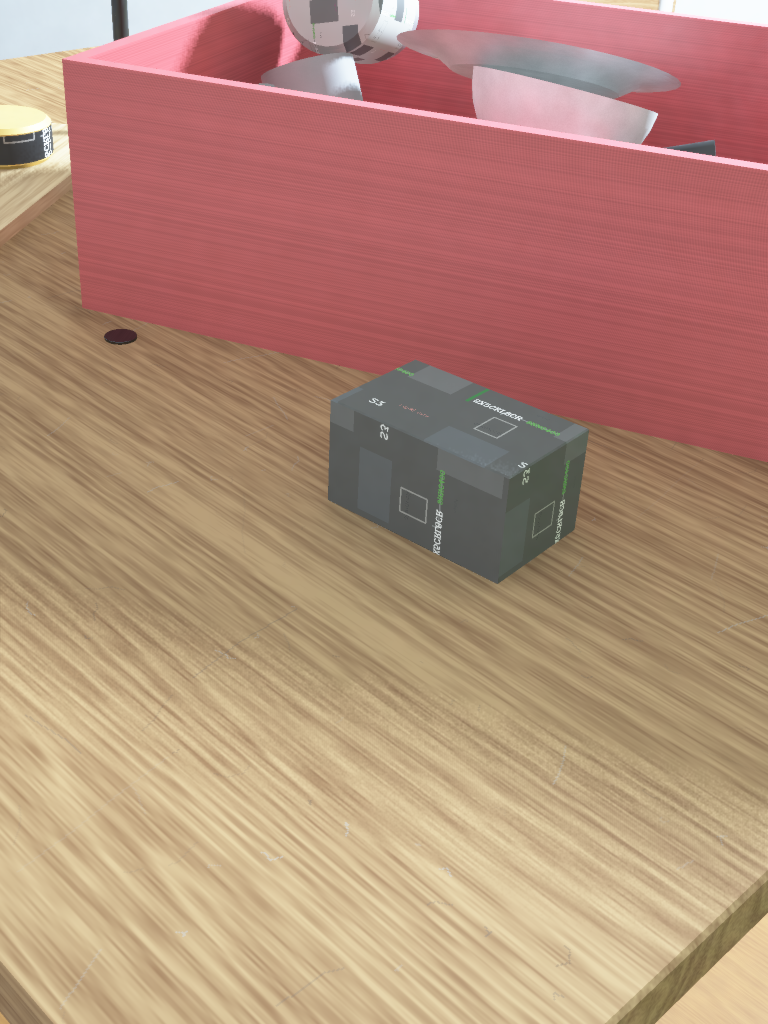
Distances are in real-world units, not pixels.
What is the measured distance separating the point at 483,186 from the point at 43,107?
0.75 meters

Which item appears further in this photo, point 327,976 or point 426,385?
point 426,385

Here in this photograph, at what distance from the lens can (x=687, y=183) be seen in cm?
71.1

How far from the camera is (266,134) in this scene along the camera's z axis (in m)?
0.80

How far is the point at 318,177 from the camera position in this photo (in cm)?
79.6

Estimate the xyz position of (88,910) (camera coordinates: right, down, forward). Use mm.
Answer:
(-106, 143, 465)

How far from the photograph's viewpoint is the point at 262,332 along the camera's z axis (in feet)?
2.84

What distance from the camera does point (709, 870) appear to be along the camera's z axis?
0.49 m

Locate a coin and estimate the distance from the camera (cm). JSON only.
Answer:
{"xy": [120, 336], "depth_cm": 87.3}

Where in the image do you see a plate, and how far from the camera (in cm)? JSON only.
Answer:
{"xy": [539, 61], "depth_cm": 89.6}

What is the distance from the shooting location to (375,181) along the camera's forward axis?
782 mm

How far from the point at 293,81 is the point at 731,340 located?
0.42 metres

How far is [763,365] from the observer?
2.439 ft

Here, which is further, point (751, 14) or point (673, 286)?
point (751, 14)

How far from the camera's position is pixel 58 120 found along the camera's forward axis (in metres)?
1.30

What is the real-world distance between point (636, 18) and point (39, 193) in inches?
20.06

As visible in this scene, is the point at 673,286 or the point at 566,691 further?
the point at 673,286

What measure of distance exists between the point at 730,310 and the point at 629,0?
2181 millimetres

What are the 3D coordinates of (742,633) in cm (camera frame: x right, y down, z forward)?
(17.2, 5.8, 62.5)
